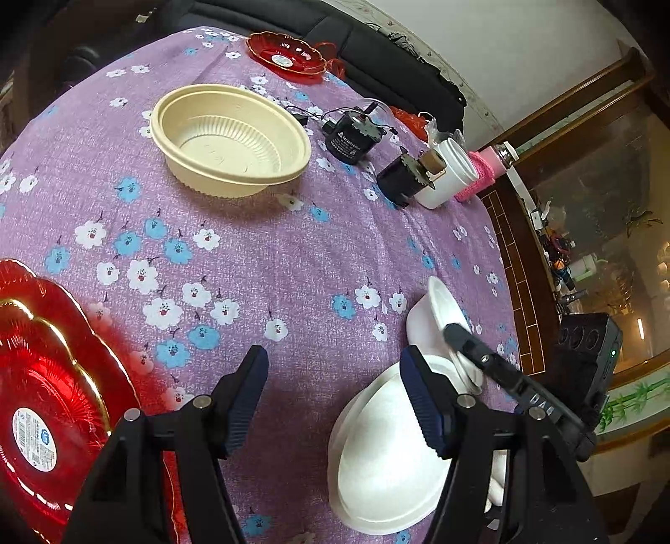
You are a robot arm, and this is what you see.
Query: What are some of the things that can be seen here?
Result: Red plates, cream bowl, white dishes, flowered tablecloth, bottle, black gripper
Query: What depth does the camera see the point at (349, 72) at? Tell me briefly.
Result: It's about 94 centimetres away.
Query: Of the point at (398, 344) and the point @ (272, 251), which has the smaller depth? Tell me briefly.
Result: I'd say the point @ (272, 251).
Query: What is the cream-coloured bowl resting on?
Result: The cream-coloured bowl is on a purple tablecloth with a flower pattern.
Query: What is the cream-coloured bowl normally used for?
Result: Holding or serving food
